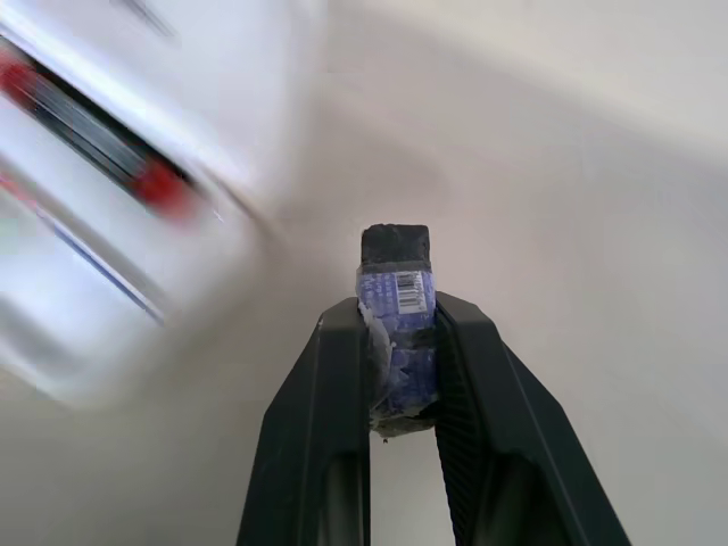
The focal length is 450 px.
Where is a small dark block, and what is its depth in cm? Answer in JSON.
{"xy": [395, 334], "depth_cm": 8.3}
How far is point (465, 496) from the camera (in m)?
0.07
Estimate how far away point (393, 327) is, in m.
0.08
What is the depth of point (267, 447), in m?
0.06
